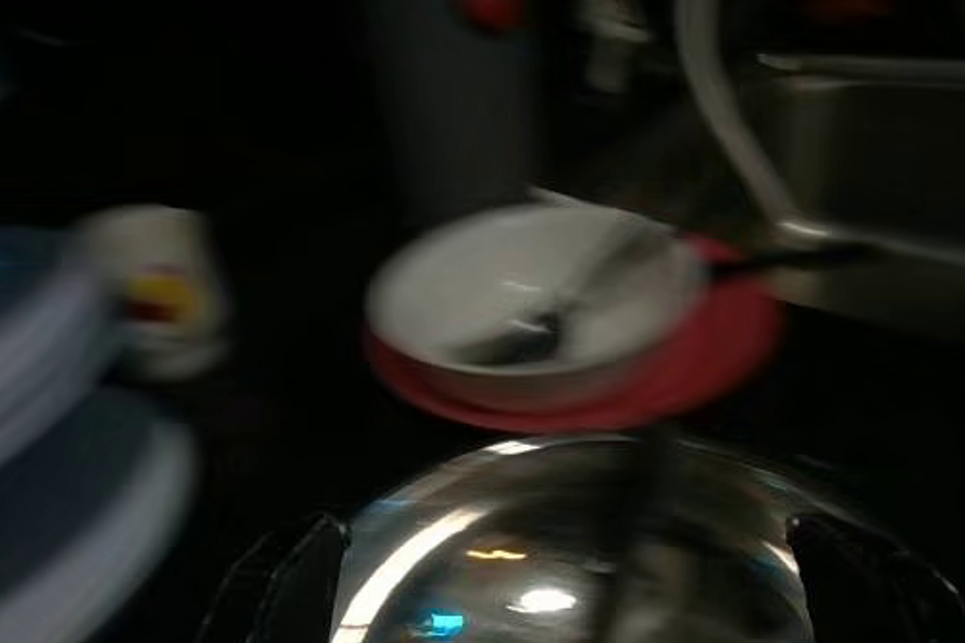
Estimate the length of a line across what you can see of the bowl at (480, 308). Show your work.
True size: about 15.2 cm
Edges: (366, 308), (688, 308)
Size in pixels = 688 - 366 = 322 px
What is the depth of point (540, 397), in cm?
34.1
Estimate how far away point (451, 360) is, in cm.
38.4
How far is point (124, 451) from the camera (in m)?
0.37
